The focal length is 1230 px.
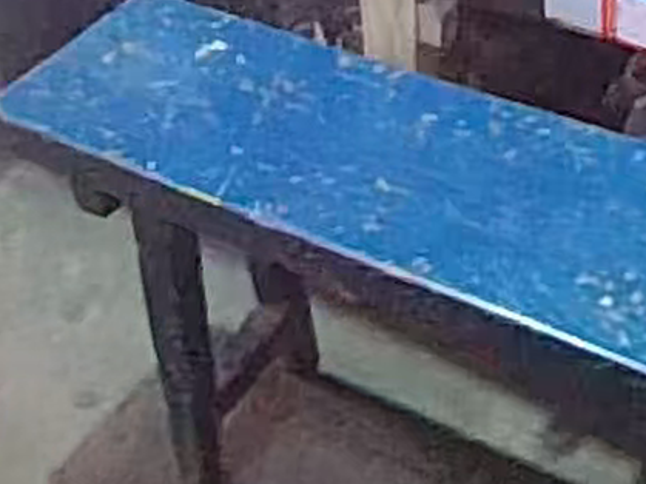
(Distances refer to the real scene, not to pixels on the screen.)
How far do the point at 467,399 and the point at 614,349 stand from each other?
1.742 feet

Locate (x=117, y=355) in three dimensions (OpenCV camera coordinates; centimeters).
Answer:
(-24.0, 13.3, 145.2)

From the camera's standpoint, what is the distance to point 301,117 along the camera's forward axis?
3.482 ft

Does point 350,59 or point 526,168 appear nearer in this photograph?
point 526,168

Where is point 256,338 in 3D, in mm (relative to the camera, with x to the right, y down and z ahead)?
(-72, 105, 1349)

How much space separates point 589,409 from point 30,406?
0.64 m

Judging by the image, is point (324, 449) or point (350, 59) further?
point (324, 449)

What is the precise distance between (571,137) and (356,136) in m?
0.18

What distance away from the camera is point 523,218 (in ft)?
3.10

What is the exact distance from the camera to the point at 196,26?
1168 mm

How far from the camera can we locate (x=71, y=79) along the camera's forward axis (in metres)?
1.13

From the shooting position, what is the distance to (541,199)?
0.96 meters

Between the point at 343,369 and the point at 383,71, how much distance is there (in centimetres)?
45.0

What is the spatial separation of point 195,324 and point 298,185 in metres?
0.27

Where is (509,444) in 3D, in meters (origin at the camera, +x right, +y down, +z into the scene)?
(0.203, 0.220, 1.337)

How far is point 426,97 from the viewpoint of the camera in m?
1.07

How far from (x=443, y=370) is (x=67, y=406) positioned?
43.3 cm

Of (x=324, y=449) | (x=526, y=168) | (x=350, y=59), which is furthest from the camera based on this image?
(x=324, y=449)

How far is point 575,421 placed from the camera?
1296 millimetres

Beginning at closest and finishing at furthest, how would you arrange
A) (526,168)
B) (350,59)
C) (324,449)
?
(526,168), (350,59), (324,449)

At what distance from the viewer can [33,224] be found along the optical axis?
5.362 ft

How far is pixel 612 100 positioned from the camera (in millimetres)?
1347
